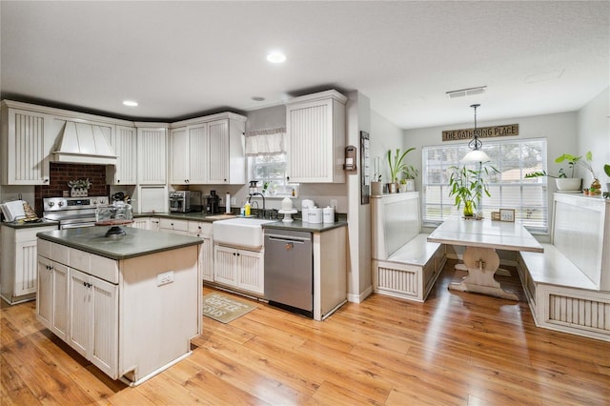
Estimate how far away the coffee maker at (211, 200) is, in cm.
466.0
